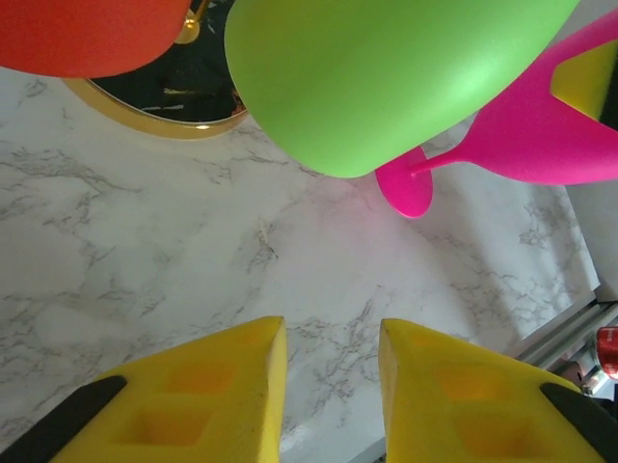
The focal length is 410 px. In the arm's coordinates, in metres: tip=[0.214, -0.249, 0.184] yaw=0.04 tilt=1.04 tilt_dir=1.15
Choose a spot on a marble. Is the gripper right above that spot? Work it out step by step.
Marble: pixel (146, 244)
Spot straight below the gripper: (148, 353)
Gap right in the picture ≈ -0.011 m
Gap up in the picture ≈ 0.061 m
Picture right, in the arm's axes = (cos(yaw), sin(yaw)) = (cos(0.04), sin(0.04)) = (0.999, 0.040)
Picture up, in the arm's axes = (-sin(yaw), cos(yaw)) = (-0.040, 0.999)
Move = gap right · picture right + gap up · picture up = -0.011 · (0.999, 0.040) + 0.061 · (-0.040, 0.999) = (-0.013, 0.060) m
Goal = tip + move = (0.214, -0.249) + (-0.013, 0.060) = (0.201, -0.189) m
Length of the move = √((-0.013)² + 0.060²) = 0.061 m
Lined up (within 0.02 m)? 0.061 ≥ 0.02, so no
